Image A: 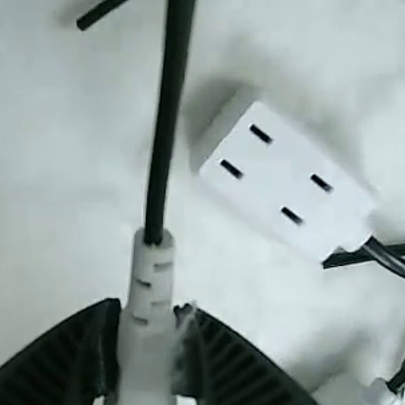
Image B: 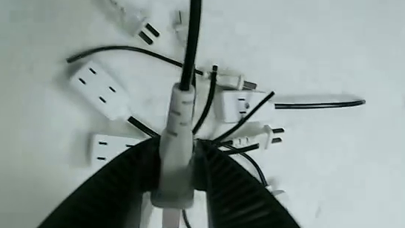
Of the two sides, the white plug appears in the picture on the left.
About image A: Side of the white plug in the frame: right.
